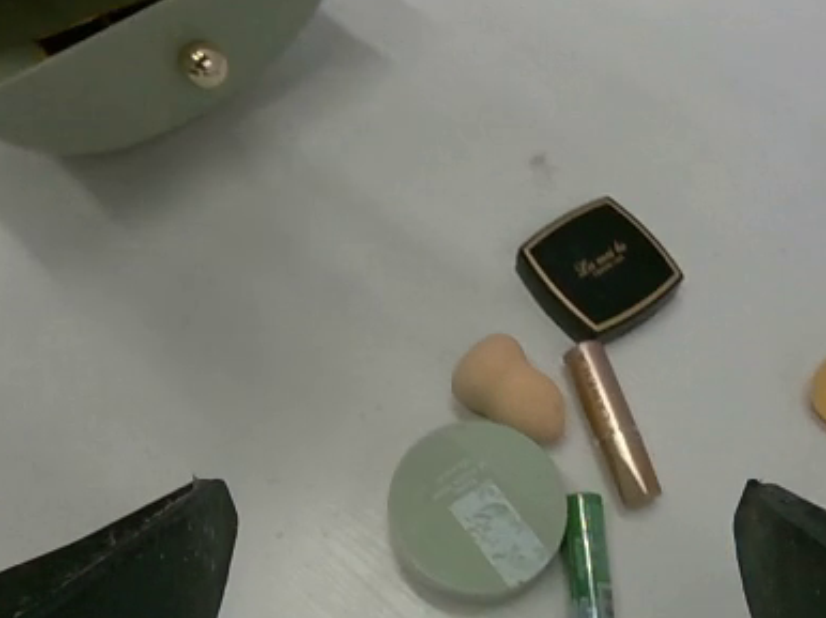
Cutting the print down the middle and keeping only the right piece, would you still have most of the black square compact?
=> Yes
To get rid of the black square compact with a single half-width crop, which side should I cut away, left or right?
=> Right
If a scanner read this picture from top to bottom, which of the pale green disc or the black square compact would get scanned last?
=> The pale green disc
